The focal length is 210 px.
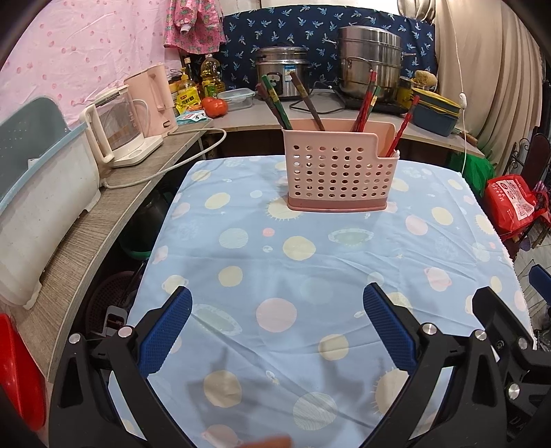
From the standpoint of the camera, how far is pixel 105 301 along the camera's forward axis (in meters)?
0.46

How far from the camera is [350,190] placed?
0.33 m

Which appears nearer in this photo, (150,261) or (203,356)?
(203,356)

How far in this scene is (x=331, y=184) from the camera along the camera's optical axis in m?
0.33

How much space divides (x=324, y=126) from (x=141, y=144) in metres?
0.50

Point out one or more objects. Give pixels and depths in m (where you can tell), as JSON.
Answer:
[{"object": "pink perforated utensil holder", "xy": [339, 169], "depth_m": 0.302}, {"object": "pink kettle", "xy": [155, 100], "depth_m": 0.475}, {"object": "white bin", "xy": [37, 206]}, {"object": "blue planet-print cloth", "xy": [310, 275], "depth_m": 0.276}, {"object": "glass kettle", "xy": [116, 134]}]

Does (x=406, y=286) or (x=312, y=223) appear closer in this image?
(x=406, y=286)

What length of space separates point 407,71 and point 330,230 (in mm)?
1076

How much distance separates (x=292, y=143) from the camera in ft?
0.94

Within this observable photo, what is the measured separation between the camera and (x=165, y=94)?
0.47 m

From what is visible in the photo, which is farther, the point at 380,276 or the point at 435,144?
the point at 435,144

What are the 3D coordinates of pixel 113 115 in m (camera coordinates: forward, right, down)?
(0.379, -0.426, -0.284)

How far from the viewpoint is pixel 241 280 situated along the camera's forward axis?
0.914 feet

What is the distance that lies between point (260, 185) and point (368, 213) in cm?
22.1

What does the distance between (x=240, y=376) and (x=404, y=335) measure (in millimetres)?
199

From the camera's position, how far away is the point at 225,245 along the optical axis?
326mm

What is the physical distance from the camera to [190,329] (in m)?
0.23

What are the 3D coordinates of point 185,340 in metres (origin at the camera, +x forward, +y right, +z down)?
(0.219, -0.113, 0.146)
